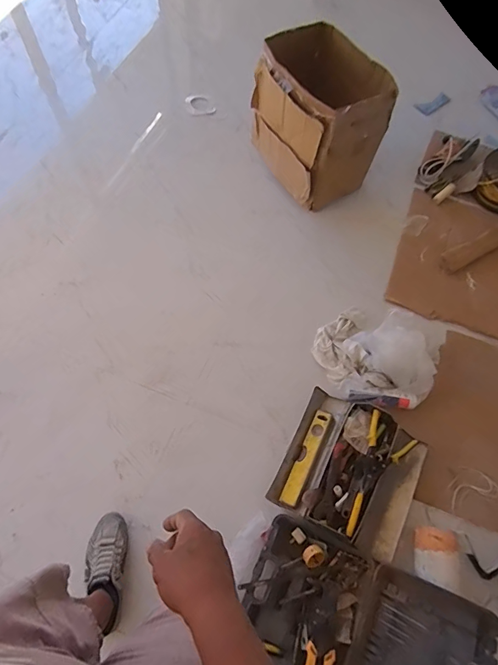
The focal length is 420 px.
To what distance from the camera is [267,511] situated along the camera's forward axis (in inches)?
44.88

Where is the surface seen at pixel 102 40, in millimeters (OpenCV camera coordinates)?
(-731, -1461, 2081)

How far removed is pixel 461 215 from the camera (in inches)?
64.44

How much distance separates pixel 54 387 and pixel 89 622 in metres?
0.727

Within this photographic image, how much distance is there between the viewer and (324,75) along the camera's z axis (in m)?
1.428

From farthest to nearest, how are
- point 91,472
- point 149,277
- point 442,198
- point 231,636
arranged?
point 442,198, point 149,277, point 91,472, point 231,636

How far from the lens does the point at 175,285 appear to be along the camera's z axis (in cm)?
144.7

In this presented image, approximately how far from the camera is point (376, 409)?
1.221 m

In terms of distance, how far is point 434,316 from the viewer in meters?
1.456

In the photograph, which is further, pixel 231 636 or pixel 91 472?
pixel 91 472

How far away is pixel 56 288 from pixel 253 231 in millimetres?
726

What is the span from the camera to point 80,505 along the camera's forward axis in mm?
1148

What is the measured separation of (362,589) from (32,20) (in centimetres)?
272.1

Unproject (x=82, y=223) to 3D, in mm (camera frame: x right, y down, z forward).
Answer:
(-608, -395, 1514)

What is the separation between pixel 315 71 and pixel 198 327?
0.974 metres

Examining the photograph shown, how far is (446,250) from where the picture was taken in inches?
61.07

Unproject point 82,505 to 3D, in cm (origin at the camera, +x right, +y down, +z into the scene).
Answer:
(-46.2, 47.8, 114.8)

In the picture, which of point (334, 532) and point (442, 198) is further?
point (442, 198)

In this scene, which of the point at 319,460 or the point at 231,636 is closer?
the point at 231,636

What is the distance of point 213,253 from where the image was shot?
150.0cm

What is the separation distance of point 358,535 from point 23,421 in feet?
3.301

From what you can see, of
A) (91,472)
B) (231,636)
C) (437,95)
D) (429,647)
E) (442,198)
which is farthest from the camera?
(437,95)

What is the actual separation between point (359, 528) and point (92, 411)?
83.9 centimetres
